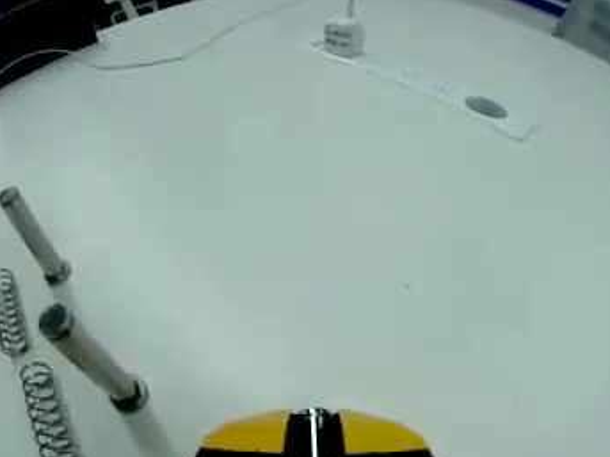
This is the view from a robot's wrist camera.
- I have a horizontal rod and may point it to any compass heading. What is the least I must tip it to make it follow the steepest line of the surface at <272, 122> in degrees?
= 0
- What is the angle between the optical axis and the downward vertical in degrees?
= 45
